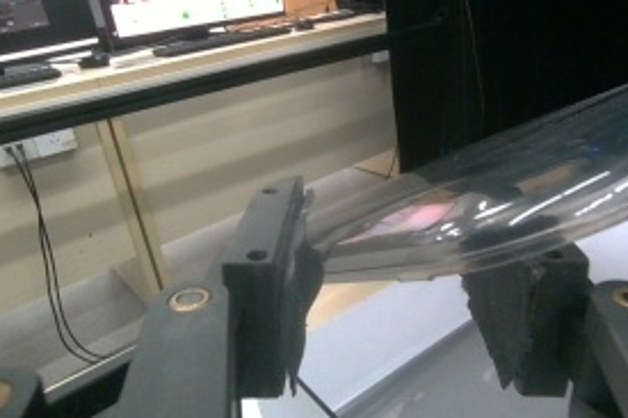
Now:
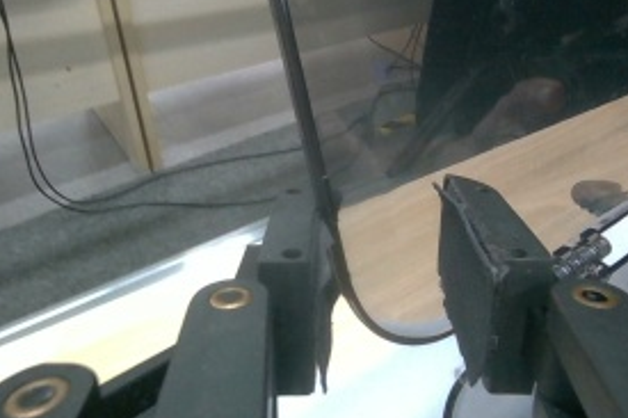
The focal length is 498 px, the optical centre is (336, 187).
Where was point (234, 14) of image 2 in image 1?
[229, 166]
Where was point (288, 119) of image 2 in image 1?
hidden
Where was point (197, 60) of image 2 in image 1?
[202, 210]
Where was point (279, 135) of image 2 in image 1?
hidden
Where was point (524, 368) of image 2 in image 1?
on the gripper
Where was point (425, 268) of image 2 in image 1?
hidden
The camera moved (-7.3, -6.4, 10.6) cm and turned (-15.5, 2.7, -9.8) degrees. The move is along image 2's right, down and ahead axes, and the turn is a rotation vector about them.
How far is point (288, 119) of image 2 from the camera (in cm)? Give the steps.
Same point in image 1: hidden, so can't triangulate
Depth ~ 167.5 cm
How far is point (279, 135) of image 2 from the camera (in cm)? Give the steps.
Same point in image 1: hidden, so can't triangulate
Depth ~ 159.6 cm
